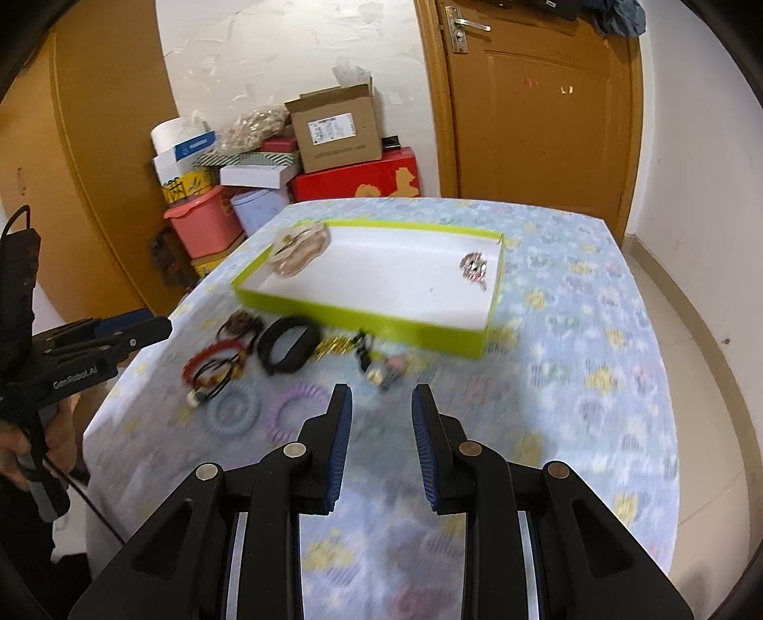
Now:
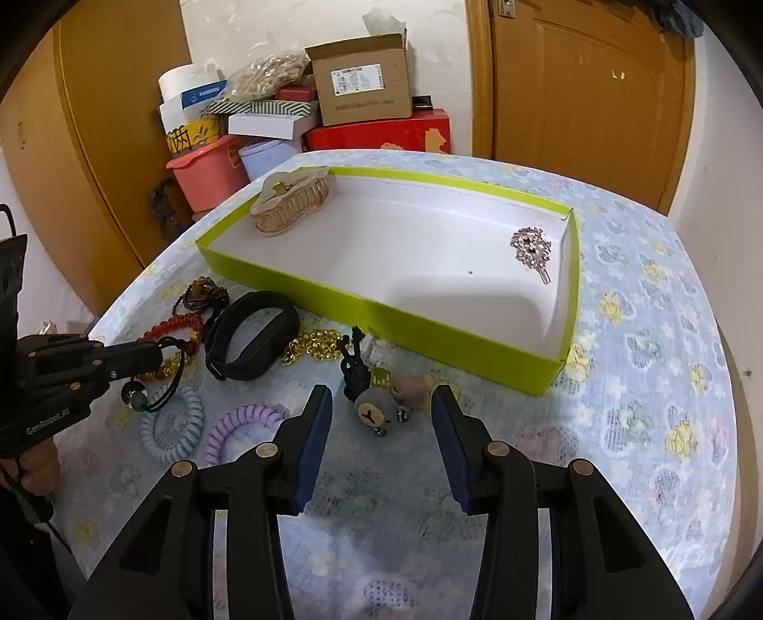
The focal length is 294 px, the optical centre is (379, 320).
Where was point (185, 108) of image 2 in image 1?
[178, 160]
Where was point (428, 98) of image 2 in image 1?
[396, 138]
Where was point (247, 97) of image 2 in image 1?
[236, 150]
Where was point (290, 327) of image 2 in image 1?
[314, 337]
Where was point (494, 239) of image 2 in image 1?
[448, 264]
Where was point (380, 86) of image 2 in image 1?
[353, 133]
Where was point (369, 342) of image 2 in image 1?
[370, 339]
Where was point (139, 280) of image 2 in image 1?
[173, 318]
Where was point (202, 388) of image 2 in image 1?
[256, 383]
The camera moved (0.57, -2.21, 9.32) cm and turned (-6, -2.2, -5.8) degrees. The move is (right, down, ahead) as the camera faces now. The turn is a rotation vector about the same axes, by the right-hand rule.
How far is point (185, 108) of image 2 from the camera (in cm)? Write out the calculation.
Same point in image 1: (178, 160)
Lens distortion: too large to triangulate
Depth ≈ 53.3 cm
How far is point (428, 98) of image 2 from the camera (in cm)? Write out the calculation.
Same point in image 1: (396, 138)
Lens distortion: too large to triangulate
Depth ≈ 69.8 cm
